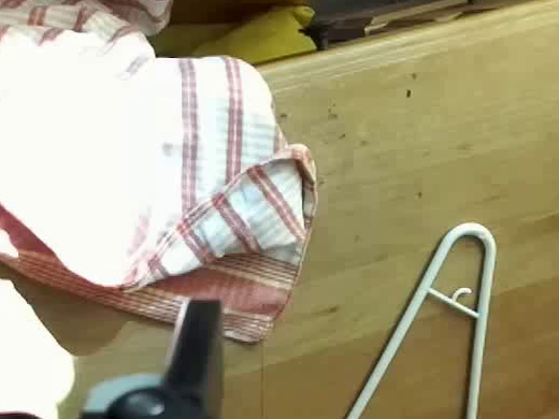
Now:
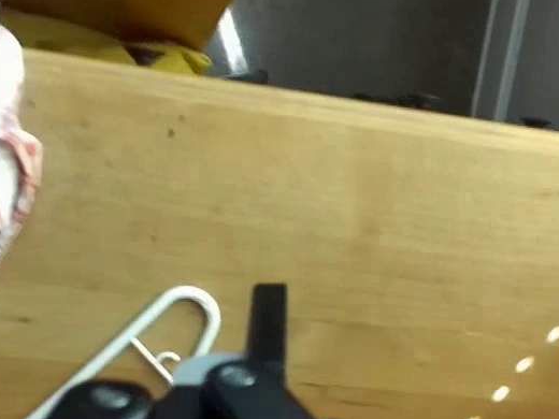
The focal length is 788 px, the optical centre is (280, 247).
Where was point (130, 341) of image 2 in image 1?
[427, 291]
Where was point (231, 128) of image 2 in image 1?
[457, 68]
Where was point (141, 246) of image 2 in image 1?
[411, 205]
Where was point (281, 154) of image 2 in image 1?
[505, 74]
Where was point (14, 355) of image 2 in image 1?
[334, 343]
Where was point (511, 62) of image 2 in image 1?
out of view
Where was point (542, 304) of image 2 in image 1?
out of view
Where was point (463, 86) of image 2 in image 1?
out of view
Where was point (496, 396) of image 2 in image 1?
out of view
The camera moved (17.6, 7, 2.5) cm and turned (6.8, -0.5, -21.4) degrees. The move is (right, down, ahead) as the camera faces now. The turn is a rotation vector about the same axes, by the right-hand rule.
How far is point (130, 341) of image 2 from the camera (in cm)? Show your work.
Same point in image 1: (427, 291)
Lens distortion: small
Corrected for the turn = (427, 291) rotated by (-6.8, 0.5, 21.4) degrees = (392, 437)
Parallax in x = 392 - 130 = 262 px
Pixels from centre = 392 - 280 = 112 px
Depth = (focal length * move right - pixels from centre * move ahead) / parallax = (788 * 17.6 - 112 * 2.5) / 262 = (13868.8 - 280) / 262 = 13588.8 / 262 = 51.9 cm
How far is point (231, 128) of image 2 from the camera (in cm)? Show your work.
Same point in image 1: (457, 68)
Lens distortion: small
Corrected for the turn = (457, 68) rotated by (-6.8, 0.5, 21.4) degrees = (497, 238)
Parallax in x = 497 - 231 = 266 px
Pixels from centre = 497 - 280 = 217 px
Depth = (focal length * move right - pixels from centre * move ahead) / parallax = (788 * 17.6 - 217 * 2.5) / 266 = (13868.8 - 542.5) / 266 = 13326.3 / 266 = 50.1 cm
